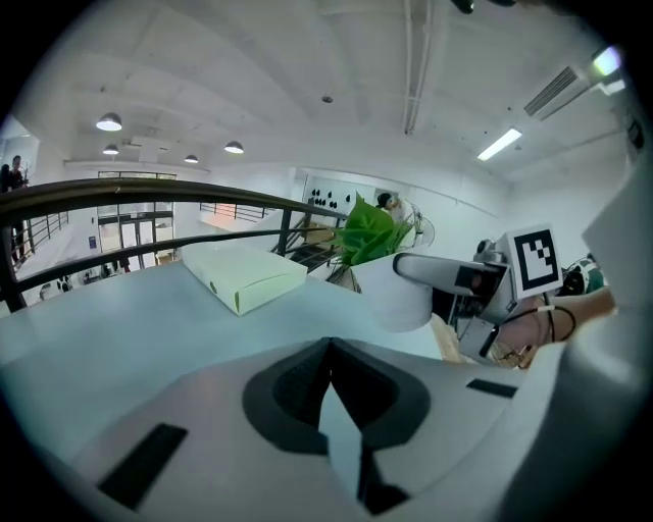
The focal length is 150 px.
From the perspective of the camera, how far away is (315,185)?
5.399 metres

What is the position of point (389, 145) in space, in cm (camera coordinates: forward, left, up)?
(293.0, -145.2, 272.2)

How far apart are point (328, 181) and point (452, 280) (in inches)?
233.63

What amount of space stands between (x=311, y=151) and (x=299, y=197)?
183.2 cm

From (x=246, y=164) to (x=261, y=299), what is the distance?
5910 mm

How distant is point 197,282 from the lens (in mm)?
319

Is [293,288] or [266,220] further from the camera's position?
[266,220]

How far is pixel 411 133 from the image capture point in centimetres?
264.6

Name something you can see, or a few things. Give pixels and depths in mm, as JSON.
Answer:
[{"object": "pot", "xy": [394, 294], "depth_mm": 176}]

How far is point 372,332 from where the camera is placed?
0.317 metres

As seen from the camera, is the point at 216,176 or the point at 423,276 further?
the point at 216,176

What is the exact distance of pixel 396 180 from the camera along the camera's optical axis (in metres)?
3.099

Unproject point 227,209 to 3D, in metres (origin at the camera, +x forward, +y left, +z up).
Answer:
(5.156, 3.864, 2.018)

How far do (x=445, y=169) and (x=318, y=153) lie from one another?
3093mm

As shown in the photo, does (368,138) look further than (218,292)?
Yes

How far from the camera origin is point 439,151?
2593 mm

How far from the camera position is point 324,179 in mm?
5267

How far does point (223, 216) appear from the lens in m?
5.235
